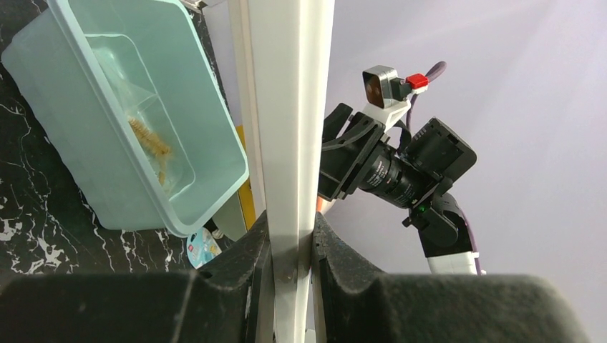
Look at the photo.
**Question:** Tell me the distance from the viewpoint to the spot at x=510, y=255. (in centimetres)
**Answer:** ~66 centimetres

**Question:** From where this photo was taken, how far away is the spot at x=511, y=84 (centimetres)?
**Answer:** ~62 centimetres

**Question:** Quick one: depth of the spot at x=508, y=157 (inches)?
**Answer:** ~25 inches

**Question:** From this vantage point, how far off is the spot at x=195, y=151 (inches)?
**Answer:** ~21 inches

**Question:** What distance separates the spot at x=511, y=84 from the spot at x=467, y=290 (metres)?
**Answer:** ~0.74 metres

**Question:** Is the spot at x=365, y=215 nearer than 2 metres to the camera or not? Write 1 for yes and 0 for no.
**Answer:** 1

